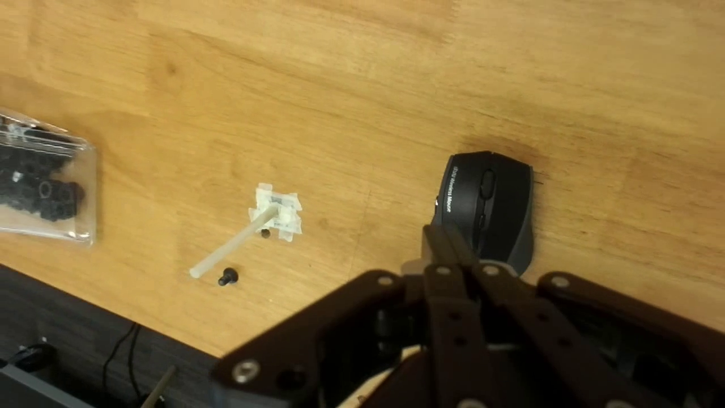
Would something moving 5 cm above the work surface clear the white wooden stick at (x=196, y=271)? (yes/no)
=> no
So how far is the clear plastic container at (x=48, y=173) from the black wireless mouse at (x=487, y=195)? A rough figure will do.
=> roughly 41 cm
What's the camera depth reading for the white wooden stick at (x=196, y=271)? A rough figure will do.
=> roughly 26 cm
